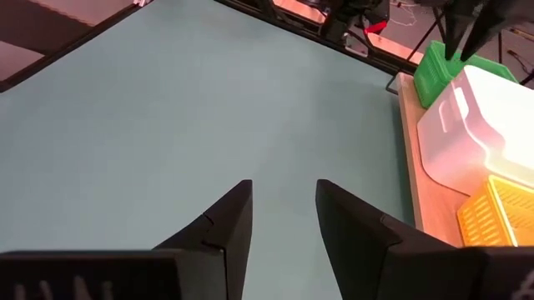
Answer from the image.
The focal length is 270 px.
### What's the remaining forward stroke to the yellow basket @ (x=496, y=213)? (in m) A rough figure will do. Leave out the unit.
0.13

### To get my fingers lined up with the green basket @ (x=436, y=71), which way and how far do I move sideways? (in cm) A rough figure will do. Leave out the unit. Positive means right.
25

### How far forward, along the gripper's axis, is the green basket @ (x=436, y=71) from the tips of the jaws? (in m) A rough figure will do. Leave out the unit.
0.34

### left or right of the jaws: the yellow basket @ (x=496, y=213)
right

